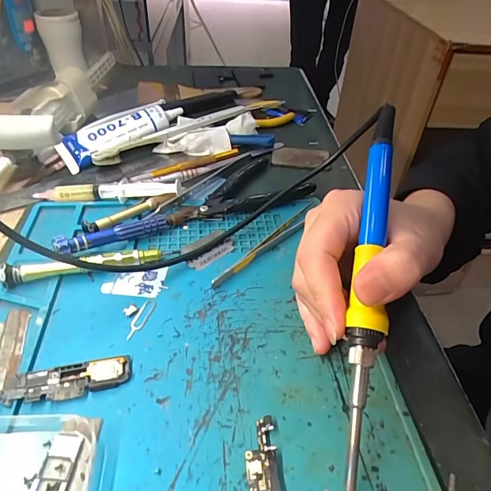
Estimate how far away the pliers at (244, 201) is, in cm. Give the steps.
Opposite edges: (166, 220), (314, 183)
True size across the view ≈ 14.0 cm
Apparent size = √((314 − 166)² + (220 − 183)²) = 153 px
Focal length ≈ 390 px
Depth = focal length × true size ÷ apparent size = 390 × 14.0 ÷ 153 = 35.7 cm
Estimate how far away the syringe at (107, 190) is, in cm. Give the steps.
Opposite edges: (32, 195), (181, 188)
True size across the view ≈ 12.9 cm
Apparent size = √((181 − 32)² + (195 − 188)²) = 149 px
Depth = focal length × true size ÷ apparent size = 390 × 12.9 ÷ 149 = 33.8 cm
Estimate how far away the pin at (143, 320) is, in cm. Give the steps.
Opposite edges: (154, 300), (127, 340)
True size across the view ≈ 3.2 cm
Apparent size = √((154 − 127)² + (340 − 300)²) = 48 px
Depth = focal length × true size ÷ apparent size = 390 × 3.2 ÷ 48 = 26.0 cm
